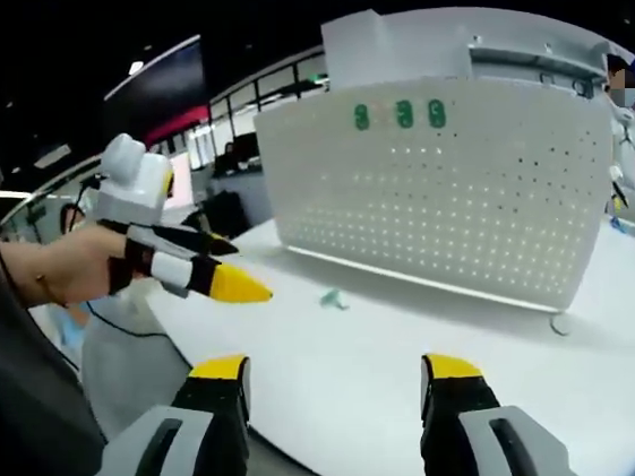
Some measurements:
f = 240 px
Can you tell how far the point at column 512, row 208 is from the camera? The depth is 10.7 in.
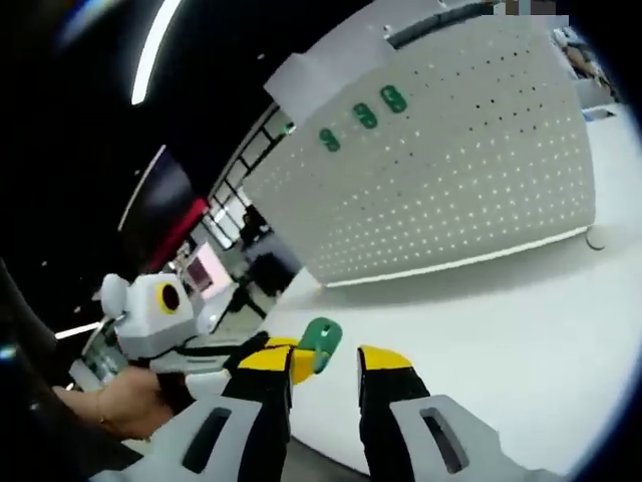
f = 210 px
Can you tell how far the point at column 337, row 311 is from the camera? The depth is 19.5 in.
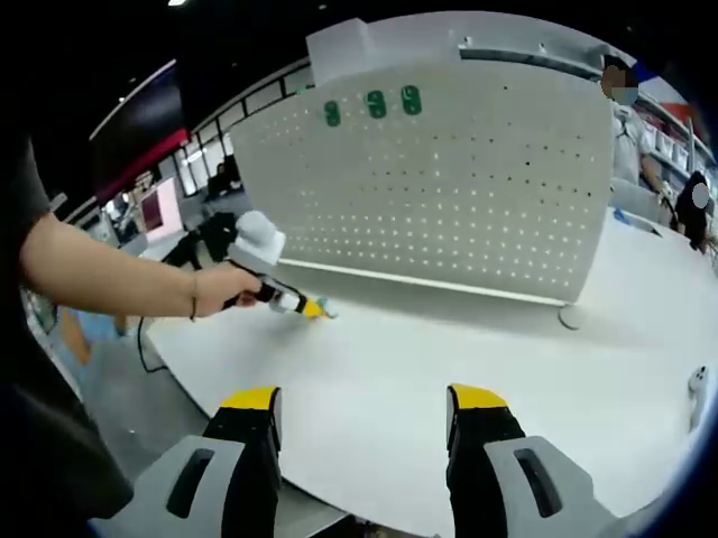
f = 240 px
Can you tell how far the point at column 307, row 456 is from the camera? The depth is 8.3 in.
